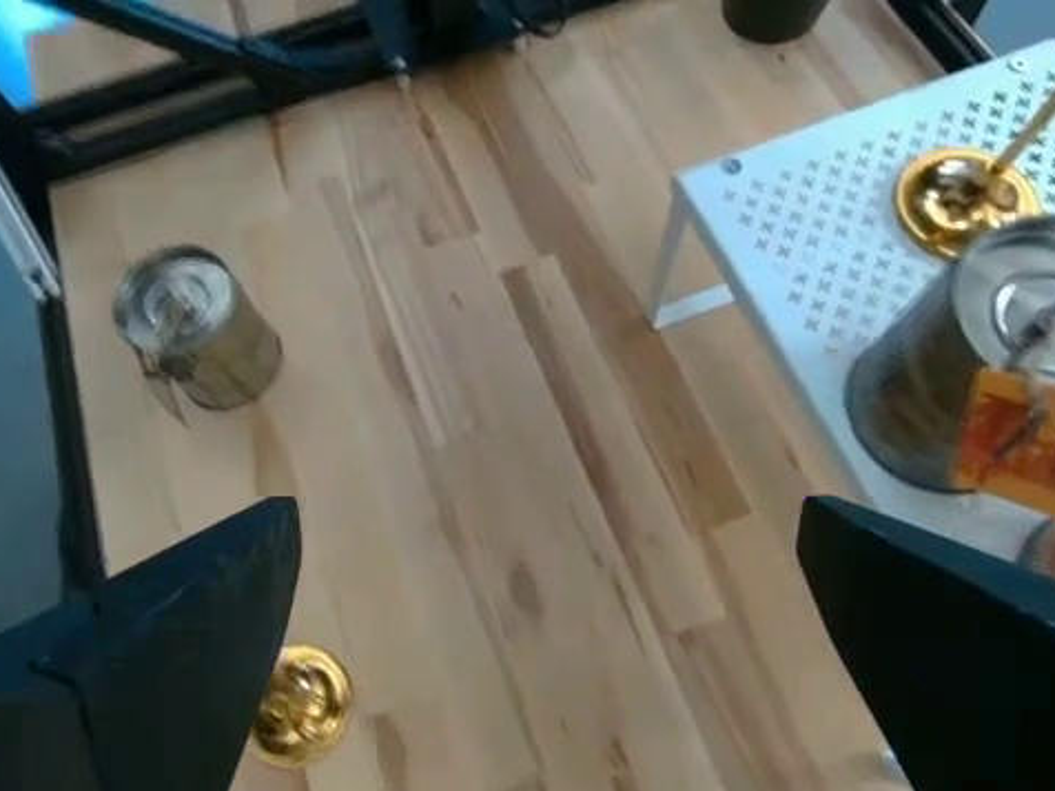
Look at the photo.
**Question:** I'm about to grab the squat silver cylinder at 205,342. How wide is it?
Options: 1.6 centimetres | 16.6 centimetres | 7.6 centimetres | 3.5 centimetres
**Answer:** 7.6 centimetres

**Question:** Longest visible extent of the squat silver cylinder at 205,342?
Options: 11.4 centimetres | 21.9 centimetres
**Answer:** 11.4 centimetres

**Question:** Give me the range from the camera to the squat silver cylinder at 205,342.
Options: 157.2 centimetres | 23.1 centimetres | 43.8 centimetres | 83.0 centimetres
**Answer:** 43.8 centimetres

